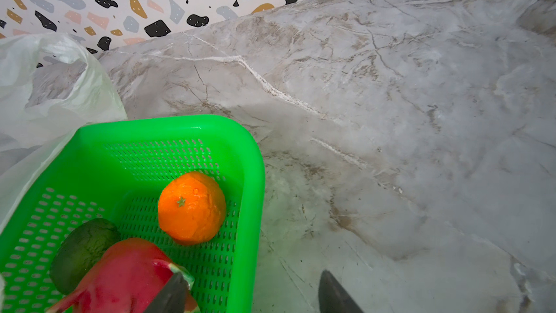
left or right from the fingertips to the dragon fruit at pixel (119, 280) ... Left
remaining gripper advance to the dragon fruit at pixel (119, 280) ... 49mm
